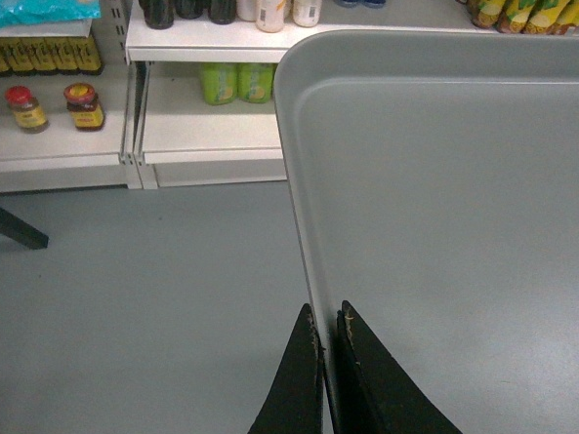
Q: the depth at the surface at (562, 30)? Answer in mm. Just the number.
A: 1060
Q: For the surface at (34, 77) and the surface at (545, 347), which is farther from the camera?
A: surface at (34, 77)
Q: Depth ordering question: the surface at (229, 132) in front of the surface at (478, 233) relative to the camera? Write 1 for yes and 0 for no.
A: 0
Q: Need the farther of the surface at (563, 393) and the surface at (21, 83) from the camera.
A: surface at (21, 83)
